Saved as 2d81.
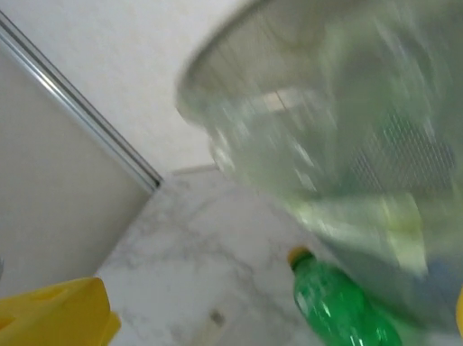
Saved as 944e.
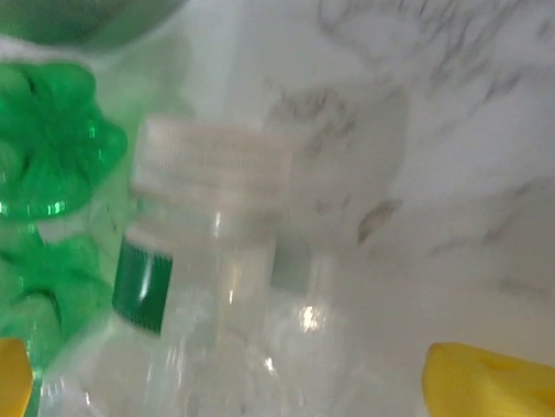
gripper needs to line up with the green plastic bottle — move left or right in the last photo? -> Left
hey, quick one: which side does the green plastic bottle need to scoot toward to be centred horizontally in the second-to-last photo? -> Left
